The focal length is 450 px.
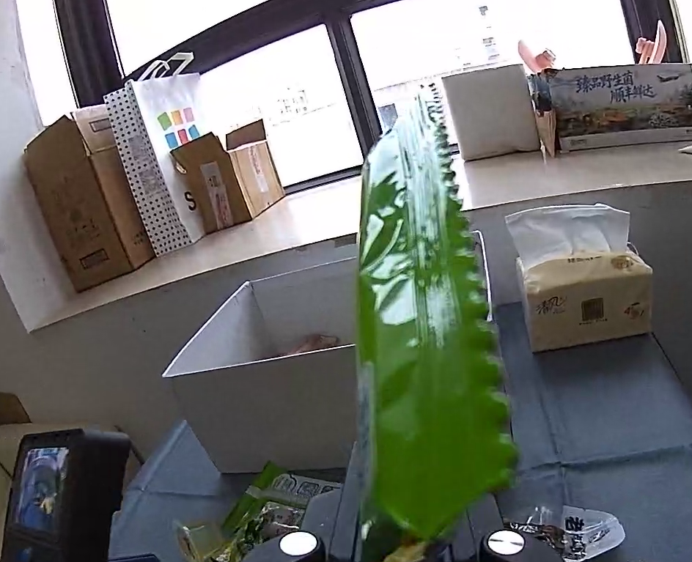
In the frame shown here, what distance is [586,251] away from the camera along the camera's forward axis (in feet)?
1.358

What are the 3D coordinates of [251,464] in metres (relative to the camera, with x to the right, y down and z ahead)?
(-0.093, 0.170, 0.395)

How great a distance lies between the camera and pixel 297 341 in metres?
0.567

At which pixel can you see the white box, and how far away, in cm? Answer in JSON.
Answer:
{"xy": [229, 376], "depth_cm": 35.3}

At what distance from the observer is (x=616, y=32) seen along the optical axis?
2.719ft

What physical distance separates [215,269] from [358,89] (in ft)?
2.031

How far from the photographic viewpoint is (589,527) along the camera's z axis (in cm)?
22.8

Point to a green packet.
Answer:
(420, 338)

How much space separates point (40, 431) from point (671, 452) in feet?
4.167

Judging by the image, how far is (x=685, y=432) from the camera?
0.264m

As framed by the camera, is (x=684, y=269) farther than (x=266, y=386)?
Yes

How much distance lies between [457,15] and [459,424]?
3.652 ft

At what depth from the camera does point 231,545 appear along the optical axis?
0.949ft

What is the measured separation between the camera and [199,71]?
109.5 centimetres

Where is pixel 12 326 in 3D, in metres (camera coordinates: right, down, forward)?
(-0.789, 0.073, 0.847)

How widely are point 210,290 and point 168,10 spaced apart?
956mm

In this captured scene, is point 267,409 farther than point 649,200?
No

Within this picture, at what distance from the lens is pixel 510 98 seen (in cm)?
78.1

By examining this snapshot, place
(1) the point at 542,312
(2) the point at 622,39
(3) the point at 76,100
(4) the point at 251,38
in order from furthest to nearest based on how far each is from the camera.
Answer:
(3) the point at 76,100, (4) the point at 251,38, (2) the point at 622,39, (1) the point at 542,312
